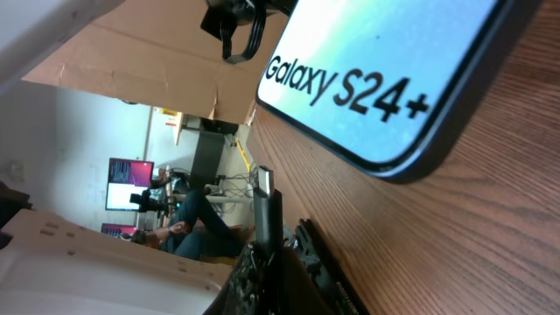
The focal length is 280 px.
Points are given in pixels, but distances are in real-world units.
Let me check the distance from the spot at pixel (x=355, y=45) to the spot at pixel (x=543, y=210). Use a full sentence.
Taking depth into account, the spot at pixel (x=355, y=45) and the spot at pixel (x=543, y=210) are 0.234 m apart.

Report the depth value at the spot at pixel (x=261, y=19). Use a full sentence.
Looking through the camera, the spot at pixel (x=261, y=19) is about 0.170 m away.

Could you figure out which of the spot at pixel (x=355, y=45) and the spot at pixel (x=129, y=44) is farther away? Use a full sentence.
Of the spot at pixel (x=355, y=45) and the spot at pixel (x=129, y=44), the camera is farther from the spot at pixel (x=129, y=44).

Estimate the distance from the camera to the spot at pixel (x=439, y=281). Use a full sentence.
The estimated depth of the spot at pixel (x=439, y=281) from the camera is 0.267 m.

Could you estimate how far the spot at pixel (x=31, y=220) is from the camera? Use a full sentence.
The spot at pixel (x=31, y=220) lies at roughly 0.190 m from the camera.

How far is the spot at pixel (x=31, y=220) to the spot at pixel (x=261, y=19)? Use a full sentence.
The vector from the spot at pixel (x=31, y=220) to the spot at pixel (x=261, y=19) has a length of 0.202 m.

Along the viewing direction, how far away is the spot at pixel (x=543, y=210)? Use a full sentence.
The spot at pixel (x=543, y=210) is at a depth of 0.206 m.

